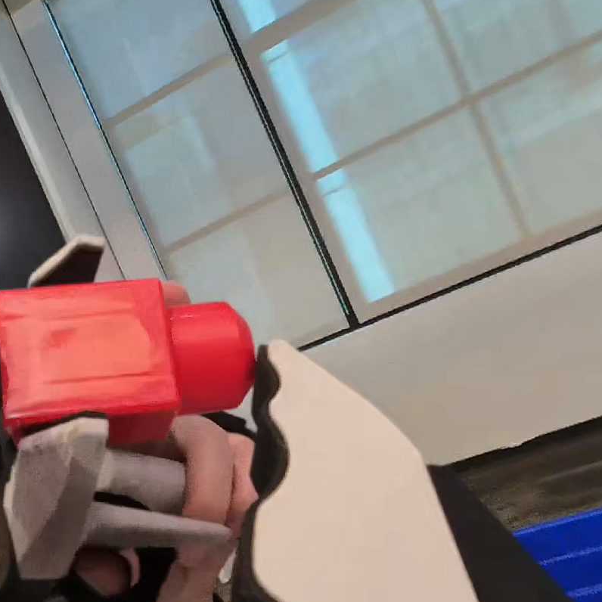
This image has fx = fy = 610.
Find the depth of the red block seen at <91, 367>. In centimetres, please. 12 cm
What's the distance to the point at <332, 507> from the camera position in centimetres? 8 cm
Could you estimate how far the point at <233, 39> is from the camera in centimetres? 294 cm
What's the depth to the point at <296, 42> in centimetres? 294 cm
